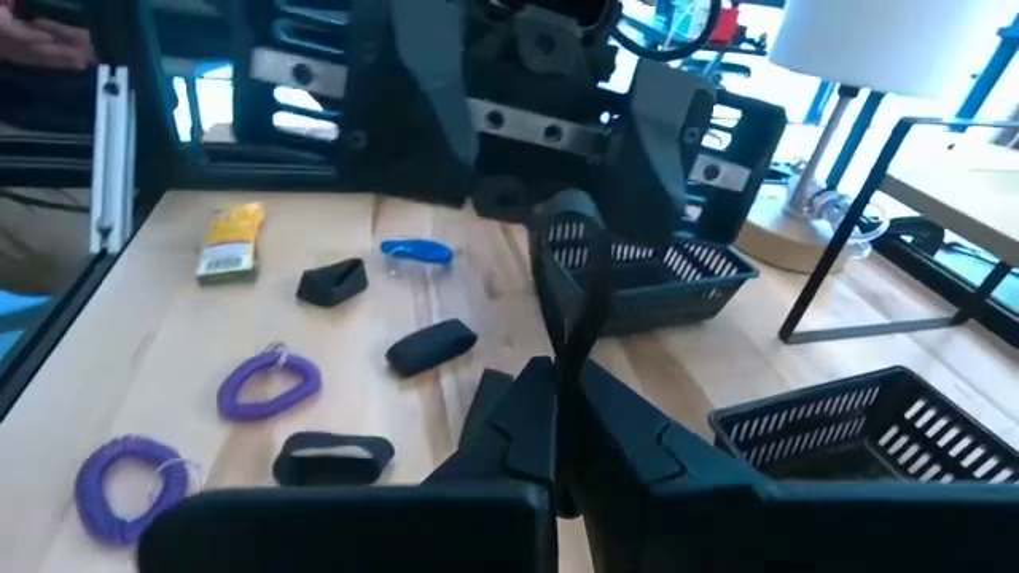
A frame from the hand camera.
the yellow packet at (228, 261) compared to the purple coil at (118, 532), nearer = purple coil
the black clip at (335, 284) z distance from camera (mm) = 374
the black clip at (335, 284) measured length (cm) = 5.0
